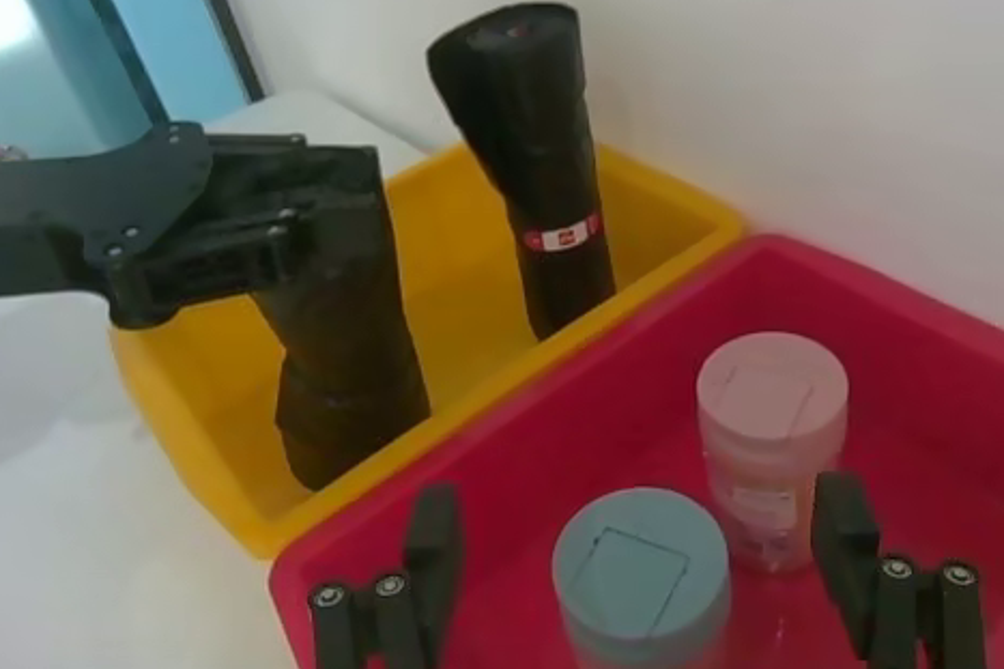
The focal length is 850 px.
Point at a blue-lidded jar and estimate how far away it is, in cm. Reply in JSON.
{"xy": [641, 586], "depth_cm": 23.0}
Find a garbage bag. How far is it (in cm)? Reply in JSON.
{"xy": [345, 340], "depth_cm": 30.4}
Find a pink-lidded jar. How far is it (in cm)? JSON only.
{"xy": [772, 414], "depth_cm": 27.3}
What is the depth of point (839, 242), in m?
0.35
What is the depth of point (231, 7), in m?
0.84
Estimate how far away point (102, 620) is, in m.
0.35
